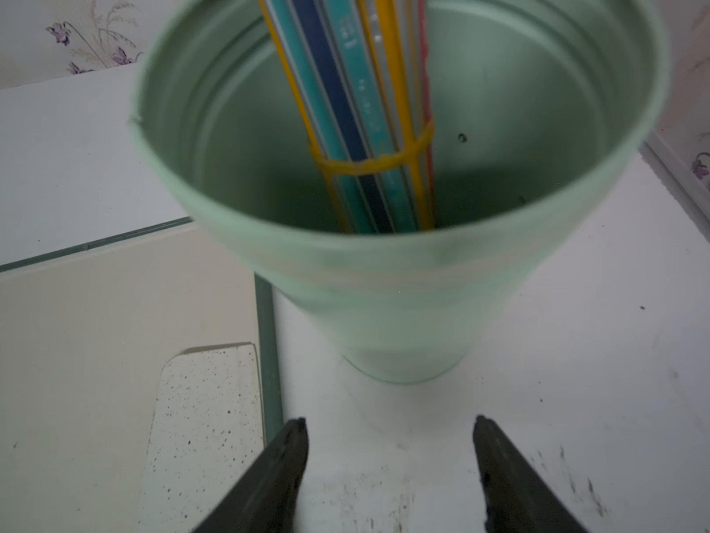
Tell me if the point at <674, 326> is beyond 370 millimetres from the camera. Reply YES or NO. NO
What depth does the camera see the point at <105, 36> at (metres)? 0.366 metres
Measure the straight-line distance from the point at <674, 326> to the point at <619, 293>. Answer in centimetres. 3.4 centimetres
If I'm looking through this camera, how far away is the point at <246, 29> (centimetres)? 8.7 centimetres
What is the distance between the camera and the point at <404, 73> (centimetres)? 7.2 centimetres
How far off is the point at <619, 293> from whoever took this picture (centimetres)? 18.0 centimetres
